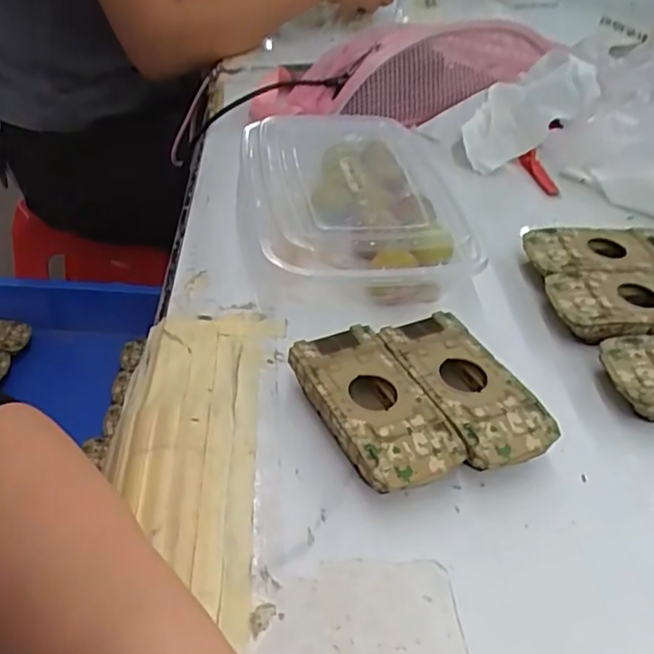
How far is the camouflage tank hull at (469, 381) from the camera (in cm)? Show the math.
Opposite edges: (425, 318), (525, 461)
Physical size ~ 9.3 cm
Size in pixels = sqrt((525 - 425)**2 + (461 - 318)**2) = 174 px
Focal length ~ 620 px
Depth = focal length * physical size / size in pixels = 620 * 9.3 / 174 = 33.1 cm
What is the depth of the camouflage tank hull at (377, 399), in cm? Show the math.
Opposite edges: (323, 337), (428, 482)
Physical size ~ 9.2 cm
Size in pixels = sqrt((428 - 323)**2 + (482 - 337)**2) = 179 px
Depth = focal length * physical size / size in pixels = 620 * 9.2 / 179 = 31.9 cm
